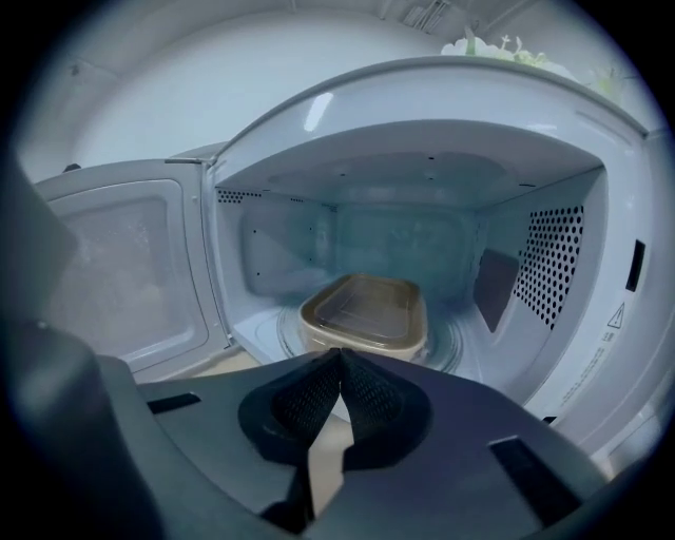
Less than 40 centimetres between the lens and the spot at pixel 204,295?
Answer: yes
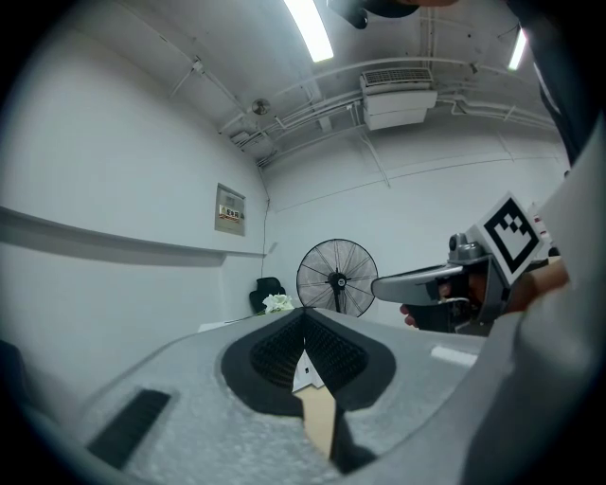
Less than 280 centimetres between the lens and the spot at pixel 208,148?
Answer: yes
